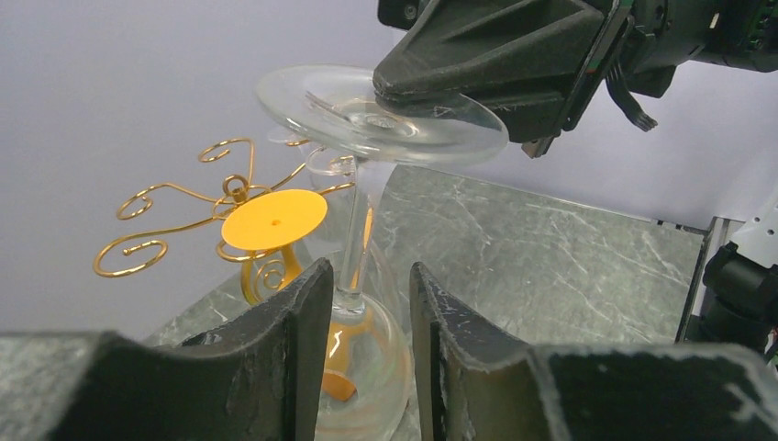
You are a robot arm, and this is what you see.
The orange disc located at x=273, y=219, relative to the gripper: left side or right side?
Answer: left
Forward gap along the gripper's pointing direction between gripper tips and the orange disc located at x=273, y=219?
Answer: 9.9 cm
